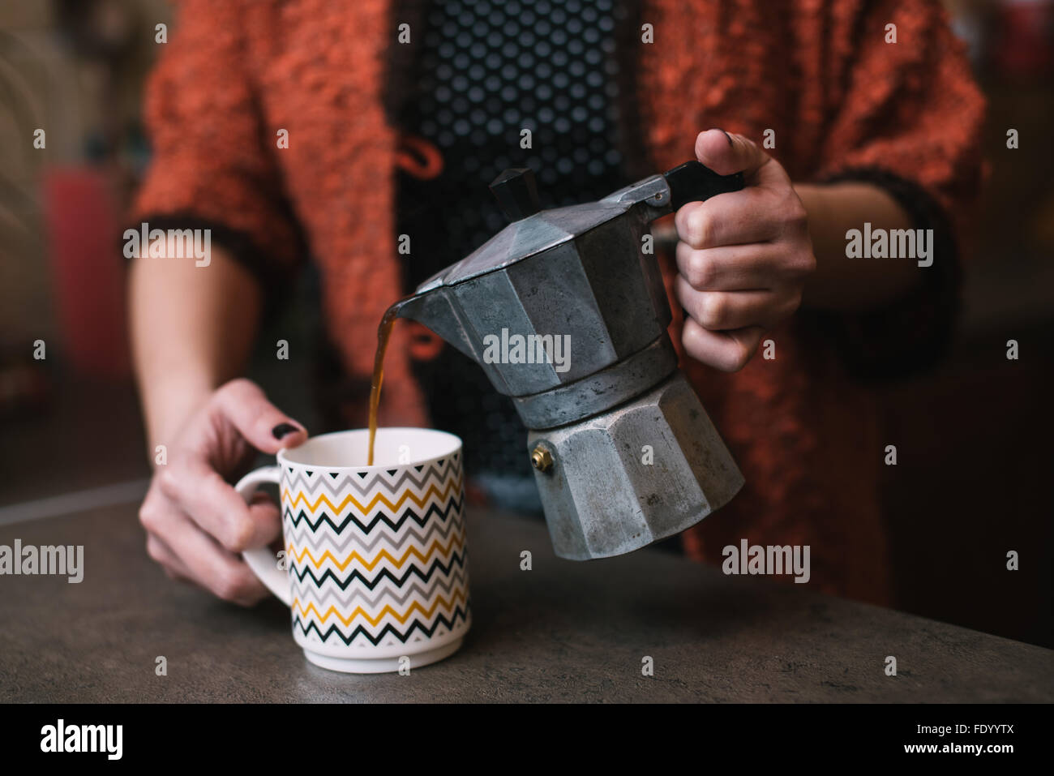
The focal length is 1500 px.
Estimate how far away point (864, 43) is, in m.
0.846
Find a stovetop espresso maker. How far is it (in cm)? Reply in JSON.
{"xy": [610, 370], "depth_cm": 60.3}
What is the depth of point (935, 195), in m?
0.800
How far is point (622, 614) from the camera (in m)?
0.690
